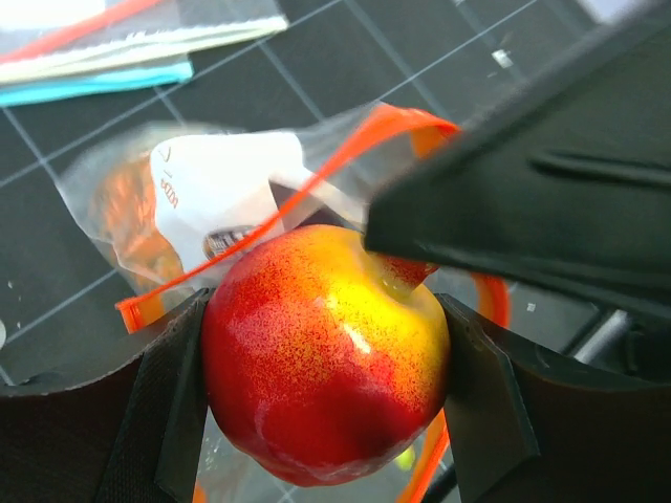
the red-yellow apple @ (327, 341) - width	6.7 centimetres.
camera range to the red-yellow apple @ (327, 341)	9.4 centimetres.
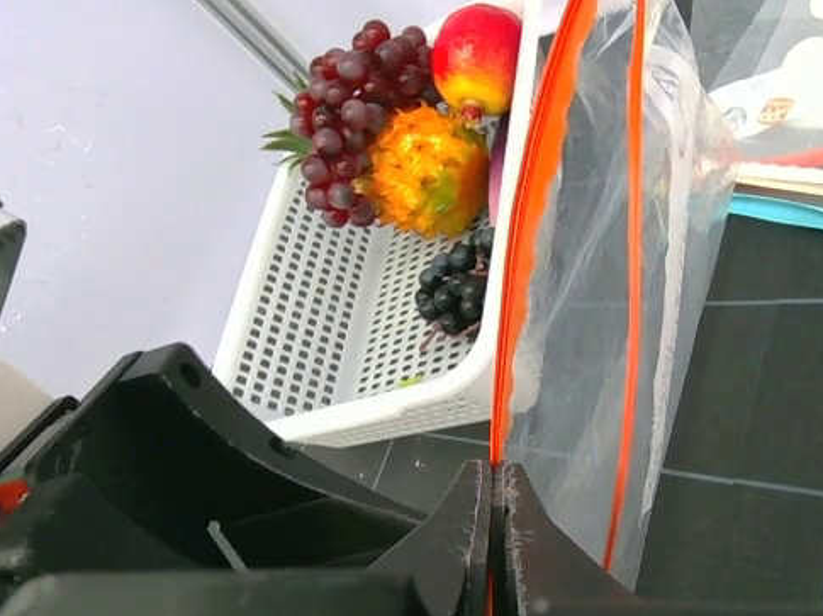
the pineapple @ (428, 160) - width	9.0 centimetres.
camera range to the pineapple @ (428, 160)	48.4 centimetres.
